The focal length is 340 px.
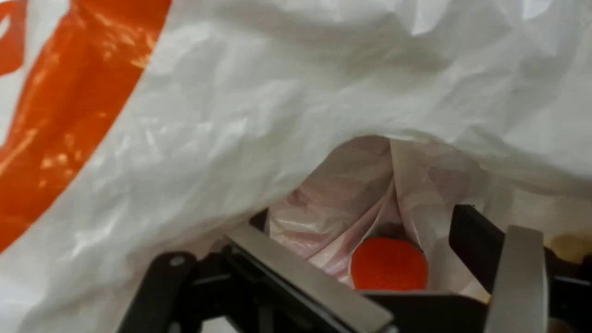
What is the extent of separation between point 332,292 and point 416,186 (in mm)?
143

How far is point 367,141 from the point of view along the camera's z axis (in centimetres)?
21.9

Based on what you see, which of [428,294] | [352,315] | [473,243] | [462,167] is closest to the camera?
[352,315]

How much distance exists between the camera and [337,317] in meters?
0.075

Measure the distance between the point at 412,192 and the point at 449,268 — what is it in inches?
1.89

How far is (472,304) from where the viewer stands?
9.2cm

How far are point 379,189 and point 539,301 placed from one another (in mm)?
139

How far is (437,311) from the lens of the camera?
88 millimetres

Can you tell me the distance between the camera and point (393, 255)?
20.1cm

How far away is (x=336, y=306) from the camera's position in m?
0.079

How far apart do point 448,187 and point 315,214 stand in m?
0.084

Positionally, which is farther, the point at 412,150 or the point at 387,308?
the point at 412,150

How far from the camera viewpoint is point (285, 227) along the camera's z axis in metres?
0.225

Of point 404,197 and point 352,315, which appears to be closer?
point 352,315

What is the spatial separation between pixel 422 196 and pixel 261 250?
0.134m

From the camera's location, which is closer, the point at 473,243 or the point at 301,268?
the point at 301,268

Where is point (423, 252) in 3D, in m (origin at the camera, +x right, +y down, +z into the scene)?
(0.075, 0.050, 0.203)

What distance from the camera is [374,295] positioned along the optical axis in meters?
0.094

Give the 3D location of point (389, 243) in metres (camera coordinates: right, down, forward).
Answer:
(0.055, 0.045, 0.205)

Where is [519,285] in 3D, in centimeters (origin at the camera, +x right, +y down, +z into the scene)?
(5.9, 3.1, 9.0)

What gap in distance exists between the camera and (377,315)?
0.074 m

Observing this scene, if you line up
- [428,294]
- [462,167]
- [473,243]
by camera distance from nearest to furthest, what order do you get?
[428,294], [473,243], [462,167]

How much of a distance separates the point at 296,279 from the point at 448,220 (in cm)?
14.5
